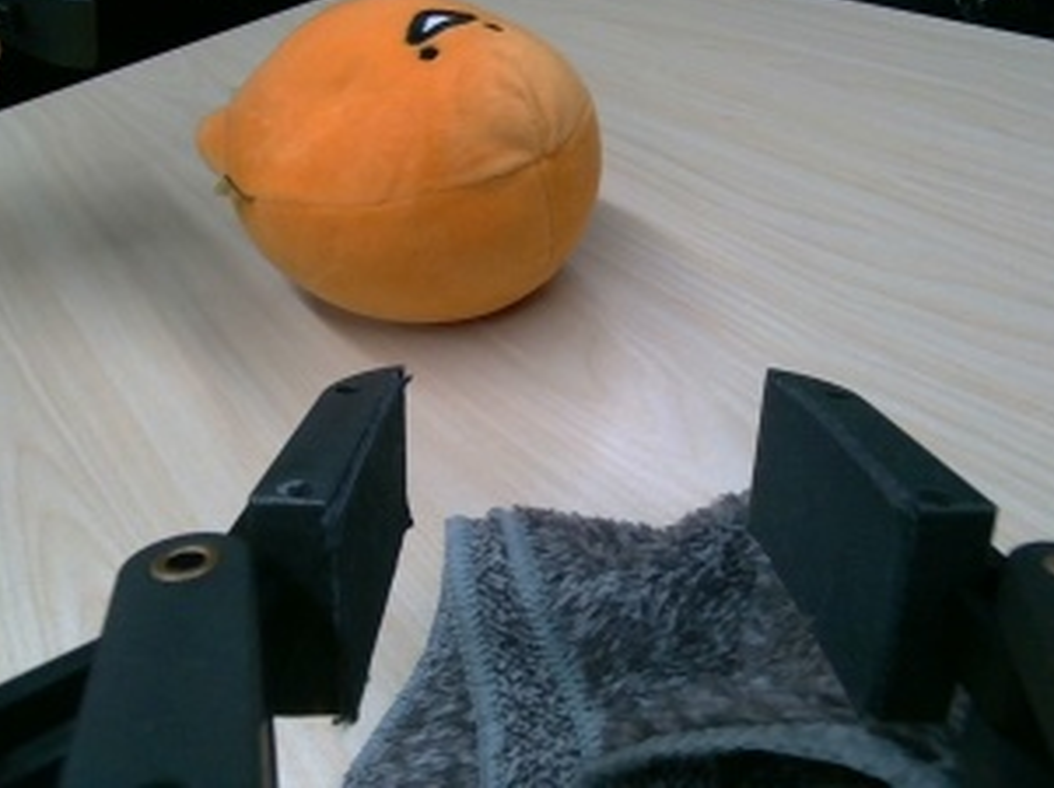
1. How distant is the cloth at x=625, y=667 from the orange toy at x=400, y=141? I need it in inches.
around 6.2 in
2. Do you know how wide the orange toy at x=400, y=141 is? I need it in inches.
around 4.6 in
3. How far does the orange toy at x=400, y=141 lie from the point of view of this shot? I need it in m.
around 0.226 m
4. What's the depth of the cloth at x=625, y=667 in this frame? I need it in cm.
around 15.4 cm
